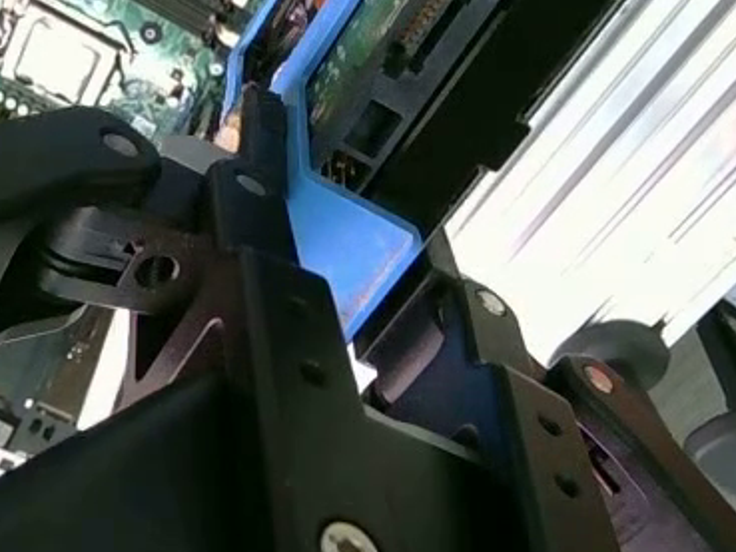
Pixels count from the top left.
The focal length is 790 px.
Point 617,56 sits 0.443 meters from the camera.
The distance between the lens and point 549,309 is 0.535 meters.
The range from the camera to point 184,539 is 0.065 meters.
The segment joining point 569,367 and point 292,132 has a length of 0.061 meters.
When point 124,108 and point 292,132 are compared by distance to the camera, the closer is point 292,132.
